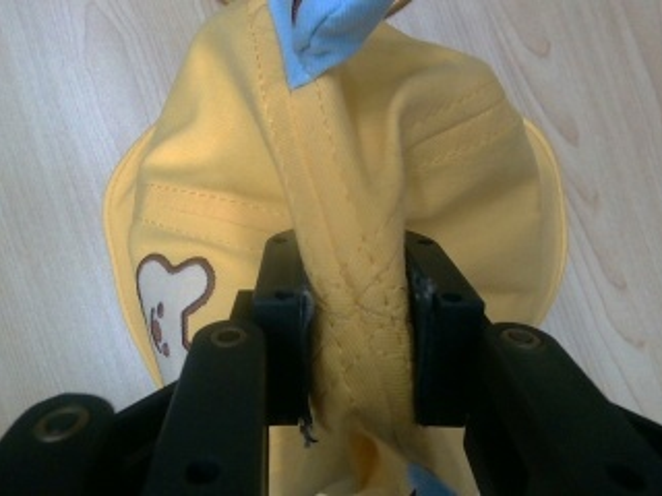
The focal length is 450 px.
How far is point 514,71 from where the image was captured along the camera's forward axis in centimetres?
25.0

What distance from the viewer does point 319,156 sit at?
8.8cm

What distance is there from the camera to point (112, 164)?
23.0 centimetres

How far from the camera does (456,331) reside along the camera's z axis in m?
0.080

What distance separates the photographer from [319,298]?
3.41 inches

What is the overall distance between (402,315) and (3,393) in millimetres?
241

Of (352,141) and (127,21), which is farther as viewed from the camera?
(127,21)

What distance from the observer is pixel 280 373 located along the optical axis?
0.264ft

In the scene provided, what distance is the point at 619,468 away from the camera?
50 mm

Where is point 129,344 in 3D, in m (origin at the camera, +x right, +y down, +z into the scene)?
(-0.107, 0.051, 0.232)

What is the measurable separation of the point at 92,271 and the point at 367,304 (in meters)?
0.195

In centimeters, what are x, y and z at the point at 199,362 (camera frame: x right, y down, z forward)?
(-2.0, 1.7, 6.6)

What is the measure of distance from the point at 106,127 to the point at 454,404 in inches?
8.75

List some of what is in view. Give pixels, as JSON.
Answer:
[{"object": "blue tag", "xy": [321, 29]}]

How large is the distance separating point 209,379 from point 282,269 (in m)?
0.031

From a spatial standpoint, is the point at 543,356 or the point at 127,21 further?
the point at 127,21

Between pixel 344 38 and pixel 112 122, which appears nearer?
pixel 344 38

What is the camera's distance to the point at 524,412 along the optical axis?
59 mm
